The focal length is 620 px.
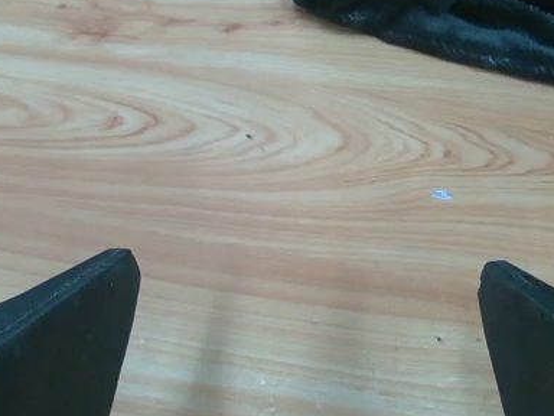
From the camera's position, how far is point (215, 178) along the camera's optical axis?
10.34 inches

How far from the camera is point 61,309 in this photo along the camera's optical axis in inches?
4.67

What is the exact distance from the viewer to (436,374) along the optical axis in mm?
215

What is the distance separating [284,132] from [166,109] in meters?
0.056

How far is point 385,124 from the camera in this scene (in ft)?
0.896

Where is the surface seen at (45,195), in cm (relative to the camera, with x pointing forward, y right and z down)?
(26.2, -9.6, -0.5)

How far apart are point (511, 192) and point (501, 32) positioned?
0.084 meters

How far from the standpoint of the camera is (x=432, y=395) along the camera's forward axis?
0.693 feet

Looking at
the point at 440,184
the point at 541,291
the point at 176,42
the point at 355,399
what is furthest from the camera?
the point at 176,42

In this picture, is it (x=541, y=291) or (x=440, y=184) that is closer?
(x=541, y=291)

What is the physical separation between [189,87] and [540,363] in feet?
0.708

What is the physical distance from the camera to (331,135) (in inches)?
10.68

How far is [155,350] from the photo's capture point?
225 millimetres

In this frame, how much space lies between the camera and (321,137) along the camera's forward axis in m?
0.271

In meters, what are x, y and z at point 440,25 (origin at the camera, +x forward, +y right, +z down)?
(0.288, 0.077, -0.086)

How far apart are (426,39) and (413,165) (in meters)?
0.069

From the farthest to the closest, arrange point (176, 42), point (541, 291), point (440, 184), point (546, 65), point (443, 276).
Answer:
1. point (176, 42)
2. point (546, 65)
3. point (440, 184)
4. point (443, 276)
5. point (541, 291)

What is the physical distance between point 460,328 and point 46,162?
0.183m

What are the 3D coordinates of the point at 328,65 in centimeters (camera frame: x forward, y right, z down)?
(29.3, 2.4, -6.7)

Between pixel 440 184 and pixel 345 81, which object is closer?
pixel 440 184

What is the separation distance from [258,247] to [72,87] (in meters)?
0.124

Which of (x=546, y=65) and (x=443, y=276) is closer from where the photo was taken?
(x=443, y=276)

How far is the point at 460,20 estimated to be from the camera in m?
0.291
